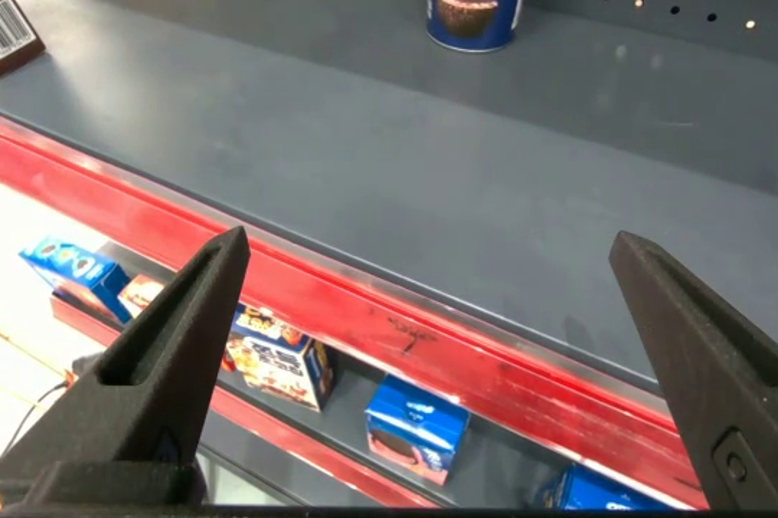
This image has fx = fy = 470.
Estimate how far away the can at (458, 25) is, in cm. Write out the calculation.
Actual size ≈ 6.6 cm
Endpoints: (427, 25), (515, 25)
Size in the image = 515 - 427 = 88 px
Depth = focal length × actual size / size in the image = 470 × 6.6 / 88 = 35.2 cm
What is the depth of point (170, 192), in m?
0.269
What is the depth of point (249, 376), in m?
0.532
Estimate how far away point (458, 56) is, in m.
0.346
